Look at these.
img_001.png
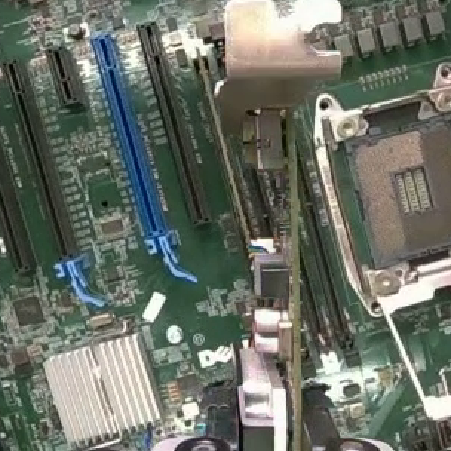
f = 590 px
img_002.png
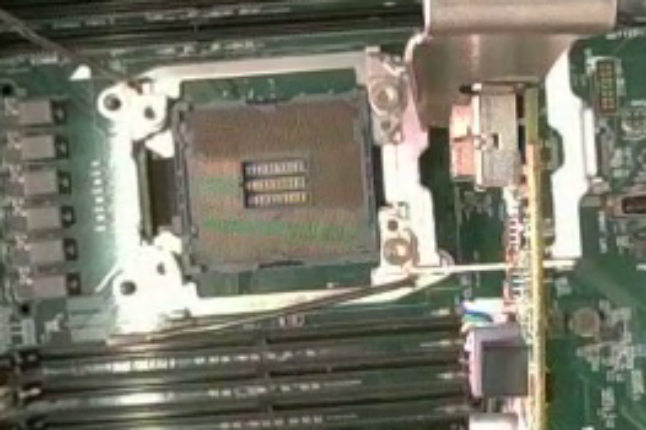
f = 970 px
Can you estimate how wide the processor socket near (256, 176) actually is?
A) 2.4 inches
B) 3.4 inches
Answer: A) 2.4 inches
